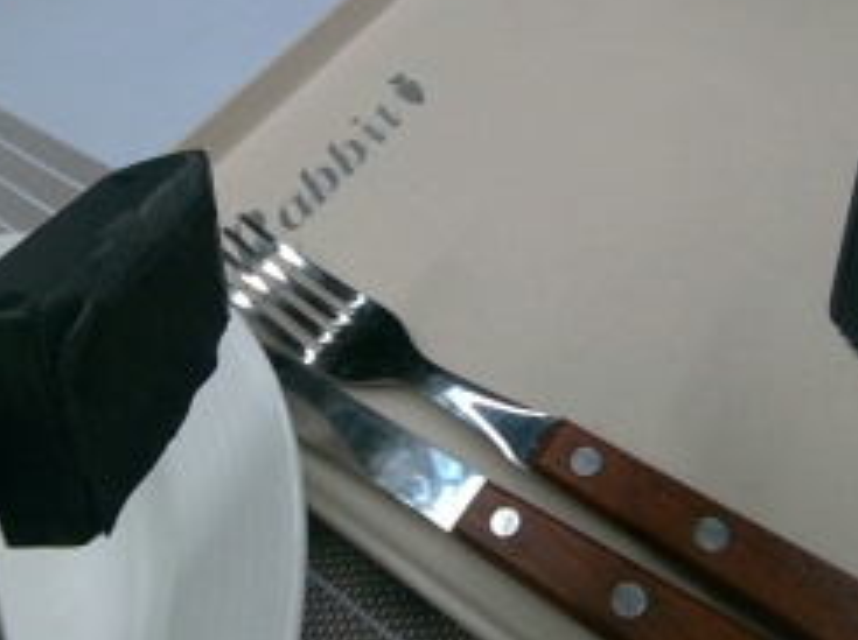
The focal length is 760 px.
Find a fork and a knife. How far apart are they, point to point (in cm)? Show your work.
Fork: at (316, 320), depth ~ 19.9 cm
Knife: at (607, 592), depth ~ 13.4 cm
Offset in the image plane ~ 7.6 cm
Depth offset = 19.9 - 13.4 = 6.5 cm
Total distance = sqrt(offset in the image plane**2 + depth offset**2) = sqrt(7.6**2 + 6.5**2) = 10.0 cm
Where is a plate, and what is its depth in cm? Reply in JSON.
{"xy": [194, 575], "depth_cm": 13.6}
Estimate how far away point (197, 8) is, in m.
0.337
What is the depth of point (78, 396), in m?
0.068
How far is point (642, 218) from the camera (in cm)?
20.1
